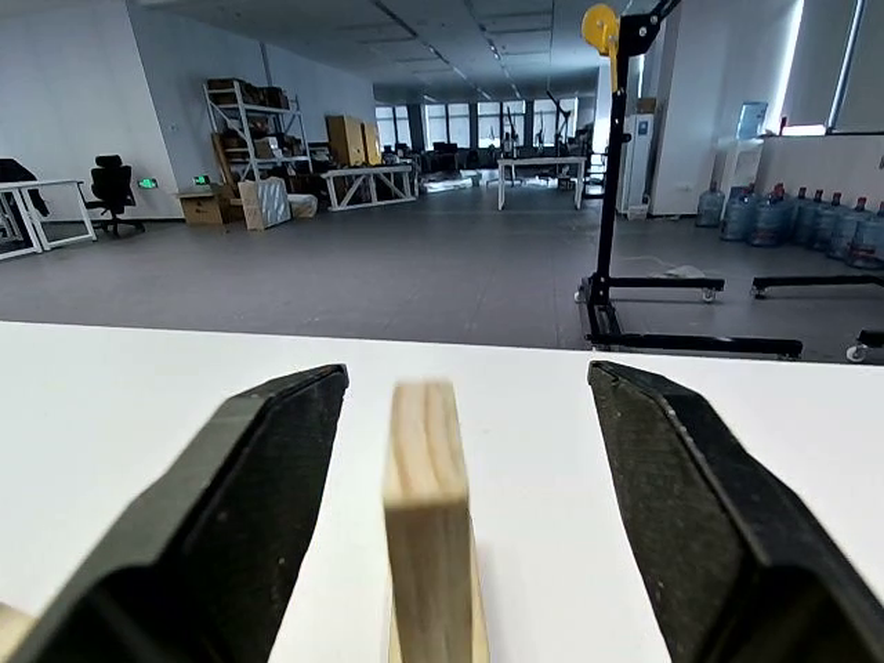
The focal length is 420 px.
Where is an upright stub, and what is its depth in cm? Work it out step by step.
Position in the image: (430, 513)
Edge pixels: (386, 524), (472, 520)
Apparent size = sqrt((472 - 386)^2 + (524 - 520)^2) = 86 px
Real size: about 1.8 cm
Distance from the camera = focal length * real size / apparent size = 420 * 1.8 / 86 = 8.8 cm
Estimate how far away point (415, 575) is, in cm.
9.1
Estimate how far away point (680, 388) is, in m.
0.074
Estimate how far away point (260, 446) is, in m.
0.064
